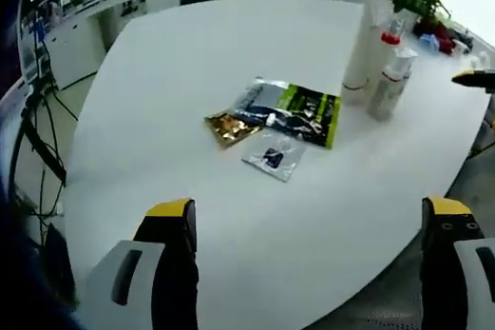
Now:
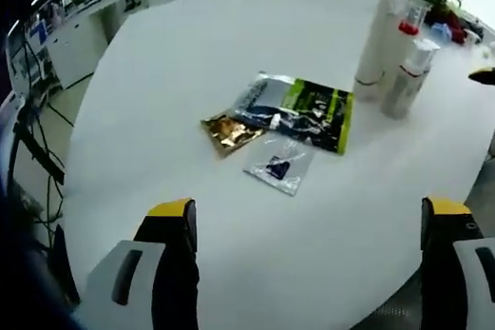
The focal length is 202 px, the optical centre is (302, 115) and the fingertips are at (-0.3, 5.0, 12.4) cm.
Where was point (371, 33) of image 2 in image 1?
[357, 44]
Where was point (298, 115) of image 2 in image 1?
[291, 114]
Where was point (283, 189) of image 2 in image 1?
[277, 176]
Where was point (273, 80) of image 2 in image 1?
[268, 85]
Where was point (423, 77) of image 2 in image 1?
[403, 82]
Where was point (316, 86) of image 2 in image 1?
[308, 90]
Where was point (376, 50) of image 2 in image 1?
[361, 59]
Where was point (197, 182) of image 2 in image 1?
[199, 172]
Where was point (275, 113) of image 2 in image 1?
[270, 113]
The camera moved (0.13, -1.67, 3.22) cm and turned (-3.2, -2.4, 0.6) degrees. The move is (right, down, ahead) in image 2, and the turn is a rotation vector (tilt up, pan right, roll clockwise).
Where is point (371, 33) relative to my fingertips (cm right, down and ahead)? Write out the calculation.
Same point in image 1: (357, 44)
Lens distortion: too large to triangulate
Depth ≈ 23.3 cm
Right of the camera ≈ 8.9 cm
Down from the camera ≈ -10.5 cm
From the fingertips = (right, down, depth) - fingertips = (8.9, -10.5, 23.3) - (-0.3, 5.0, 12.4) = (9.2, -15.5, 10.9) cm
Is that point where the fingertips would close? no
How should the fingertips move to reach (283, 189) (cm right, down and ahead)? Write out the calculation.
Same point in image 1: (277, 176)
Lens distortion: small
Corrected for the turn = (277, 176) rotated by (3.2, 2.4, -0.6) degrees = (286, 164)
Disparity in y = 164 - 189 = -25 px
Pixels from centre = 164 - 115 = 49 px
Depth = (focal length × move down - pixels from centre × move ahead) / disparity = (202 × (-1.67) - 49 × 3.22) / (-25) = (-337.34 - 157.78) / (-25) = -495.12 / (-25) = 19.8 cm
Right of the camera ≈ -2.0 cm
Down from the camera ≈ 7.7 cm
From the fingertips = (right, down, depth) - fingertips = (-2.0, 7.7, 19.8) - (-0.3, 5.0, 12.4) = (-1.7, 2.7, 7.4) cm
Is that point where the fingertips would close? no
